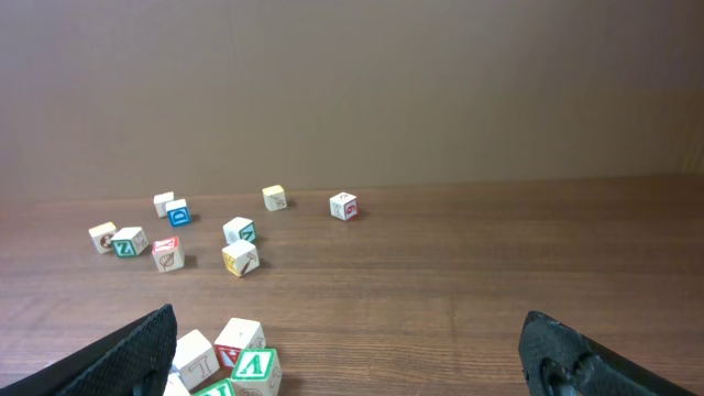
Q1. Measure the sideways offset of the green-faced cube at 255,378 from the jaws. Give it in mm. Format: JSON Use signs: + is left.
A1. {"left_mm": 70}

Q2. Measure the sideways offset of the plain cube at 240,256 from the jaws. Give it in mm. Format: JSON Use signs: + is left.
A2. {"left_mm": 130}

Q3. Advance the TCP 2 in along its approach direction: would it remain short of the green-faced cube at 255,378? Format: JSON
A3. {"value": true}

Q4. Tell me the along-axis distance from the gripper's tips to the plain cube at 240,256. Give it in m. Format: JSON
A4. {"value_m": 0.28}

